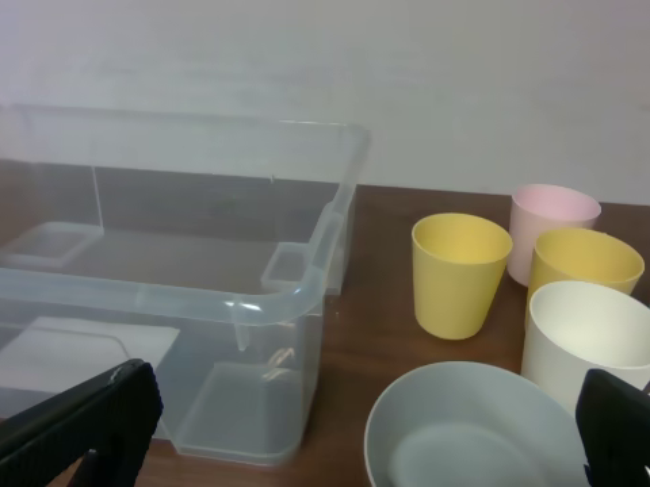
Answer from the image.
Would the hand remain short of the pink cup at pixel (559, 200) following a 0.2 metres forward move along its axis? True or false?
True
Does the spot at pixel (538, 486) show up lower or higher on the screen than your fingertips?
Lower
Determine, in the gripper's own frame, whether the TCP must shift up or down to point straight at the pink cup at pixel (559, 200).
Down
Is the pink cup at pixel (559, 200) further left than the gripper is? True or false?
False
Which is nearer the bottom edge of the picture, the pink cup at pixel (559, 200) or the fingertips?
The fingertips
